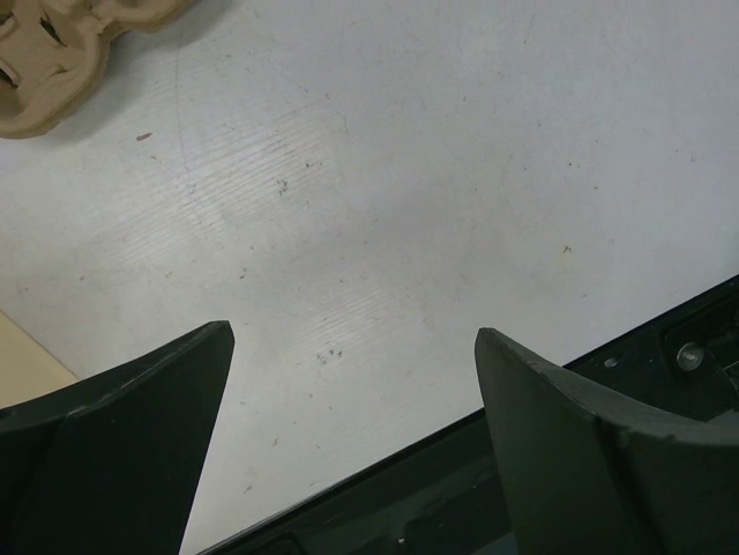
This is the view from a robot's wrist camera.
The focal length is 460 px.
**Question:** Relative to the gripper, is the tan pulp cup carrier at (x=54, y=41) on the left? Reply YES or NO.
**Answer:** YES

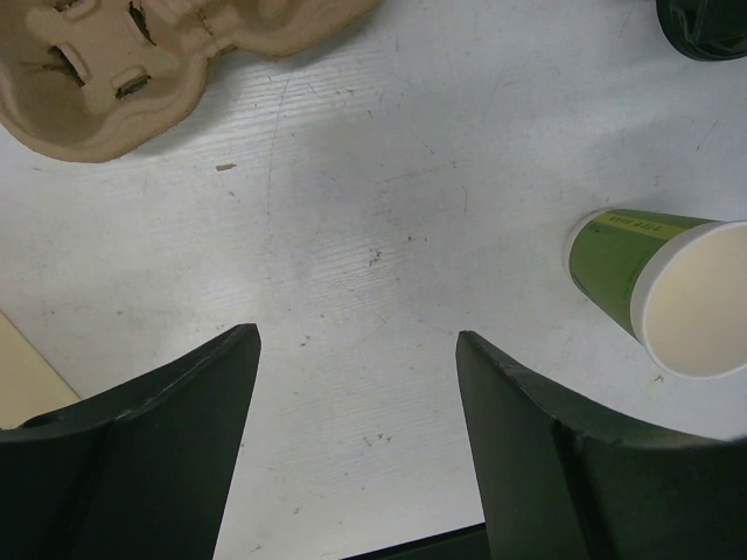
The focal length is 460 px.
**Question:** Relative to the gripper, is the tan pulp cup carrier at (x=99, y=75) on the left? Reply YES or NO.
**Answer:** YES

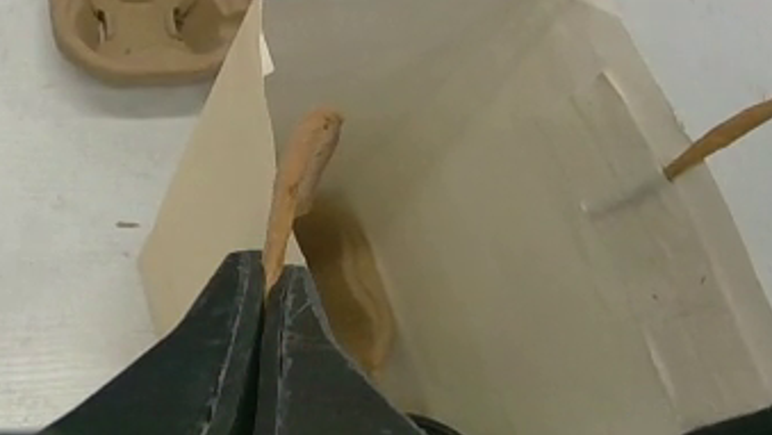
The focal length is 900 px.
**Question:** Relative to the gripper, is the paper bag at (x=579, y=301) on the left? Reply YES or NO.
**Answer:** NO

